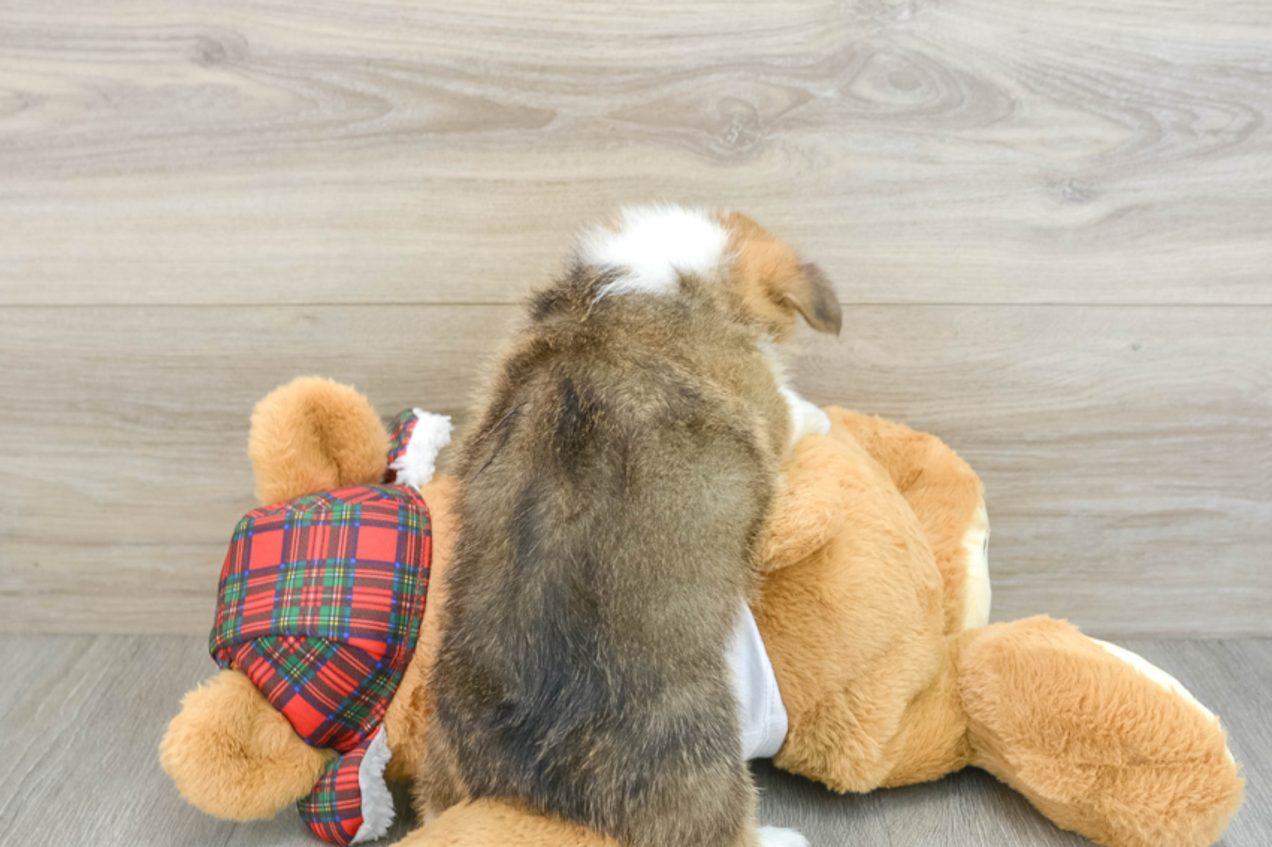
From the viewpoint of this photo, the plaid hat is 0.579 meters away.
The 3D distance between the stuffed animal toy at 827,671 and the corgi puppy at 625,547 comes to 0.122 meters.
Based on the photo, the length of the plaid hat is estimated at 0.190 meters.
